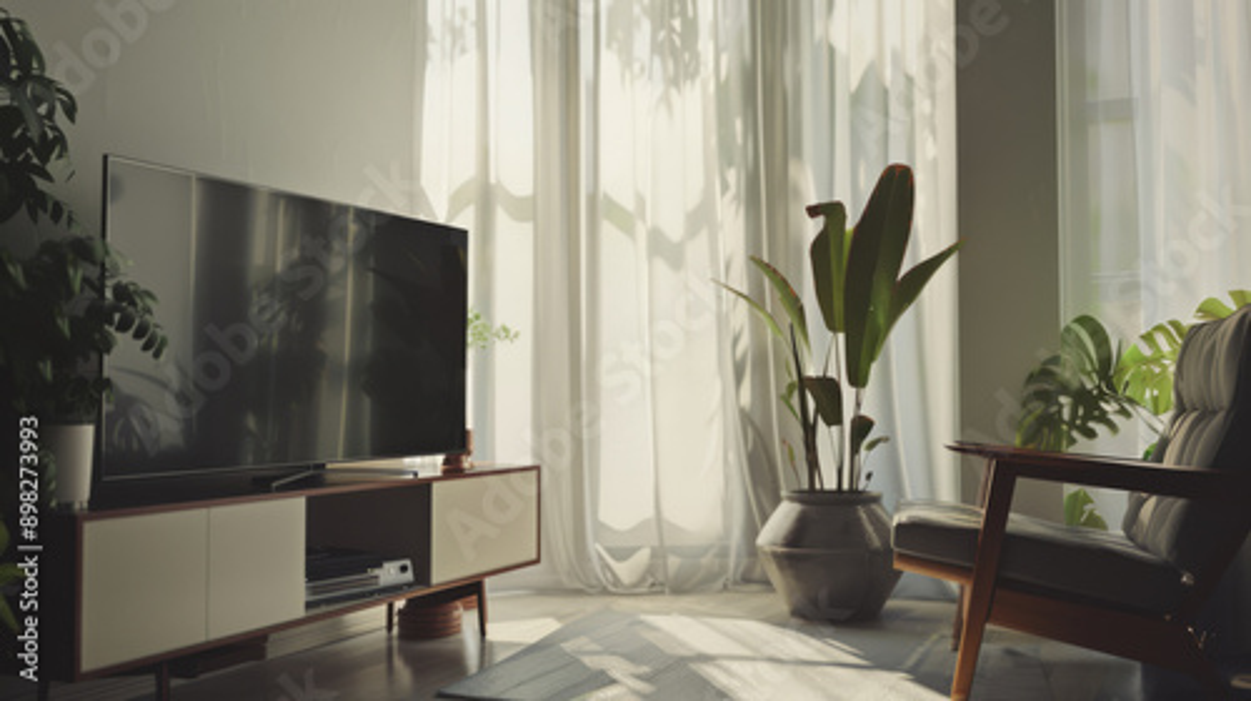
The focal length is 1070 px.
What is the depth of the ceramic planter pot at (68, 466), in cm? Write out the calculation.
Edges: (73, 423), (72, 509)
True size ≈ 17.0 cm
Size in pixels = √((73 − 72)² + (509 − 423)²) = 86 px
Distance from the camera = focal length × true size ÷ size in pixels = 1070 × 17.0 ÷ 86 = 211.5 cm
